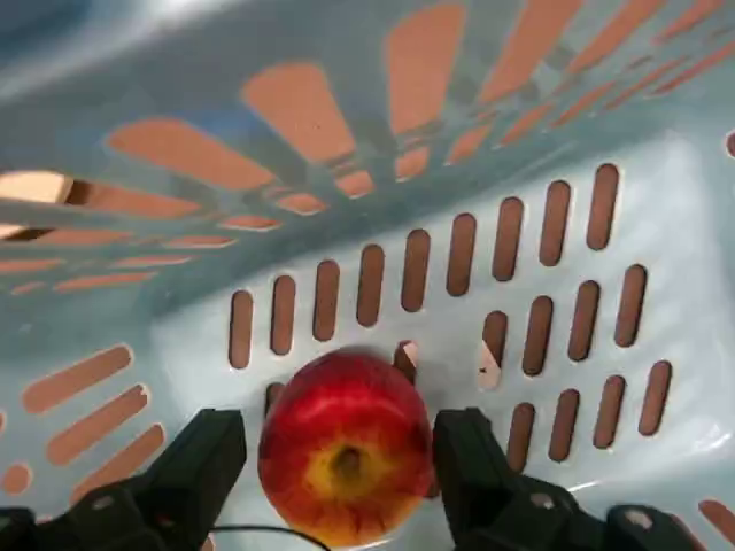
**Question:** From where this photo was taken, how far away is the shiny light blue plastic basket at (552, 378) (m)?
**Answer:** about 0.207 m

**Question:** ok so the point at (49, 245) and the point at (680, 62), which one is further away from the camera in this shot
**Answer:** the point at (680, 62)

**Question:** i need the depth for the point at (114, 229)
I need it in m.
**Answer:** about 0.098 m

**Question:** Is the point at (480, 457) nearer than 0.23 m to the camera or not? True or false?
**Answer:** true

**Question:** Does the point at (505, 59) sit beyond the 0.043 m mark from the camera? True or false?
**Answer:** true

